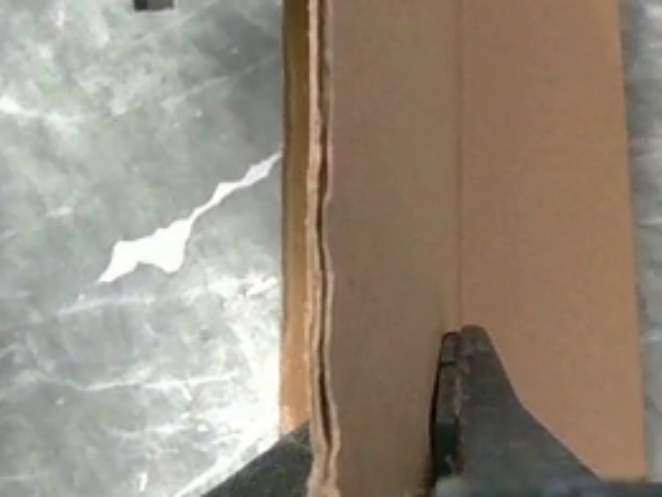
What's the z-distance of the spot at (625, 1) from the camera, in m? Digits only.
0.294

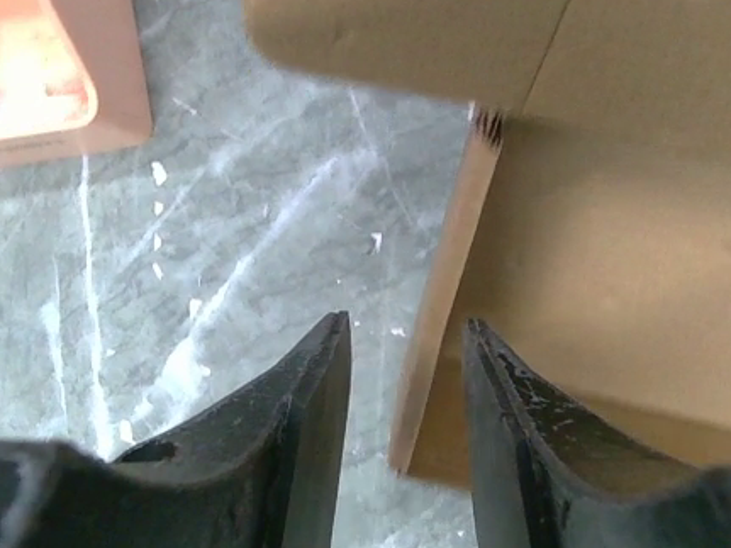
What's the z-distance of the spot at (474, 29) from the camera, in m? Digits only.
0.097

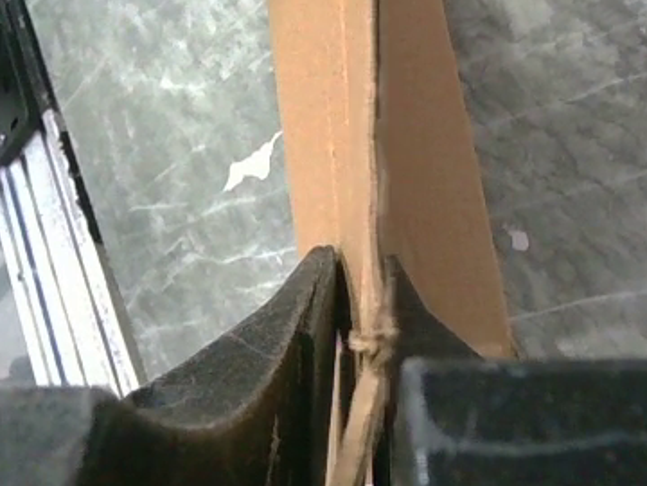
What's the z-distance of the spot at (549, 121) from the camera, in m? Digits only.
0.257

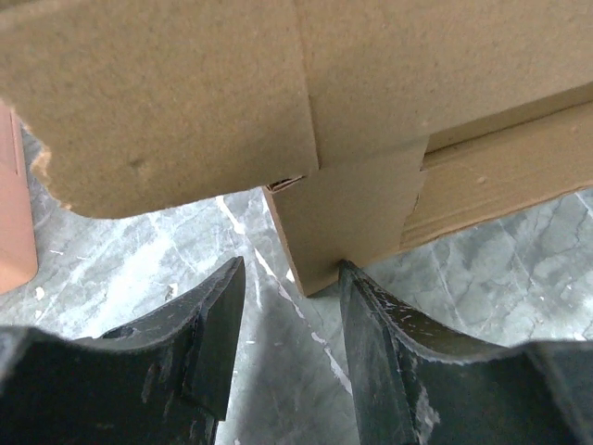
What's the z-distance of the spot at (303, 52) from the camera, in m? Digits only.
0.060

